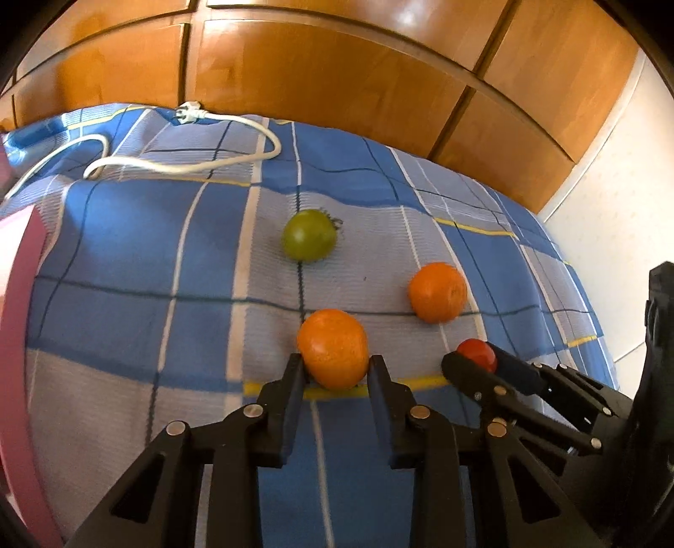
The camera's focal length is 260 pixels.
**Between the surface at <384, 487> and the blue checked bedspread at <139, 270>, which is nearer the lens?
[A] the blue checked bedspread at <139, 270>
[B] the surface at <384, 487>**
[B] the surface at <384, 487>

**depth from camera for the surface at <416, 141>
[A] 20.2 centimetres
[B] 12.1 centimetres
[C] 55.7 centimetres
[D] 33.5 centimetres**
[D] 33.5 centimetres

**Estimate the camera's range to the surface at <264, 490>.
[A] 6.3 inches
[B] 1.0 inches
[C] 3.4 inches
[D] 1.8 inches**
[C] 3.4 inches

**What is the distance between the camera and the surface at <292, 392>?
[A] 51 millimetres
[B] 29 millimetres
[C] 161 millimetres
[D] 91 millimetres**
[D] 91 millimetres

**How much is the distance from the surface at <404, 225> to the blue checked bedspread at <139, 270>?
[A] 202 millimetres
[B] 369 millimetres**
[A] 202 millimetres

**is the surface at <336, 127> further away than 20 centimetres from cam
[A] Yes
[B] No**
[A] Yes

